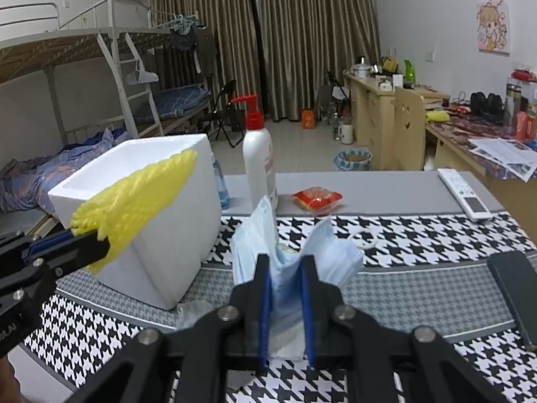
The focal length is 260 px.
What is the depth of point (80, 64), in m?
2.006
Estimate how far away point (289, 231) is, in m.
0.406
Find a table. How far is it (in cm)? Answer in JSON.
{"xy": [413, 246], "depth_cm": 34.8}
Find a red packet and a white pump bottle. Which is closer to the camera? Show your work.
Red packet: pixel (318, 199), depth ~ 43.6 cm
White pump bottle: pixel (258, 159), depth ~ 39.0 cm
Comparison: 39.0 < 43.6
Answer: white pump bottle
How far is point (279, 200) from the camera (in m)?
0.489
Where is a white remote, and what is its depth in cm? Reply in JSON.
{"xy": [464, 193], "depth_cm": 41.6}
